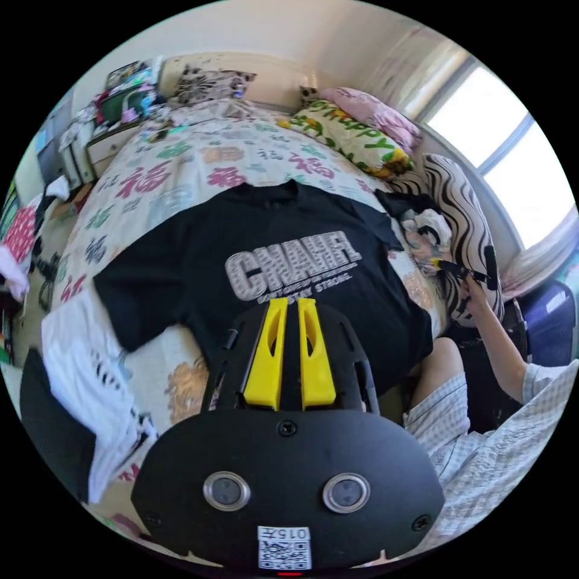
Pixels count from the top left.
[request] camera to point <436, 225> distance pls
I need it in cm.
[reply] 68.4 cm, roughly.
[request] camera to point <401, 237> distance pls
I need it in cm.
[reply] 83.0 cm, roughly.
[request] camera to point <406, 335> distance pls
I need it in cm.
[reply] 55.7 cm, roughly.
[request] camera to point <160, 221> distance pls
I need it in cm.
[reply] 40.8 cm, roughly.
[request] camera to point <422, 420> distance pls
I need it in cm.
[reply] 38.3 cm, roughly.
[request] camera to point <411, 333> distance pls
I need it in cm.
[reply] 56.9 cm, roughly.
